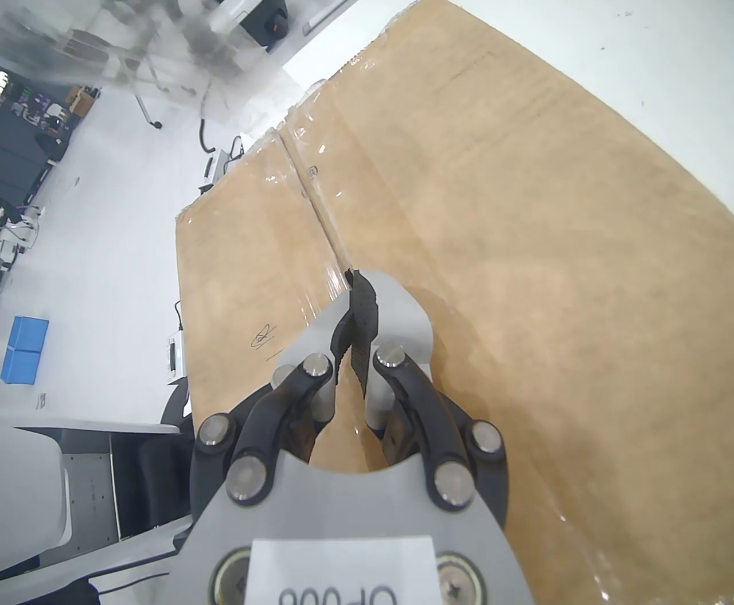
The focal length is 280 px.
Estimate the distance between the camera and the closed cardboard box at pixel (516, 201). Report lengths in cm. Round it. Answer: The distance from the camera to the closed cardboard box at pixel (516, 201) is 10 centimetres.
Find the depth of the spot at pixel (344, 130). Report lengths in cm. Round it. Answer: The range from the camera to the spot at pixel (344, 130) is 15 centimetres.
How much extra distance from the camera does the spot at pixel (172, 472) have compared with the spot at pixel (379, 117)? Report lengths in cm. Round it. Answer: Relative to the camera, the spot at pixel (172, 472) is deeper than the spot at pixel (379, 117) by 43 centimetres.
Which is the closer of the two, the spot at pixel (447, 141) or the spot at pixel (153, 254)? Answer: Checking the spot at pixel (447, 141) against the spot at pixel (153, 254), the one with less depth is the spot at pixel (447, 141).
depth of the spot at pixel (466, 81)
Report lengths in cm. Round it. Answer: The spot at pixel (466, 81) appears at a camera distance of 12 centimetres.
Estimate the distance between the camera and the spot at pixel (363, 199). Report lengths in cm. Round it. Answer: The depth of the spot at pixel (363, 199) is 13 centimetres.
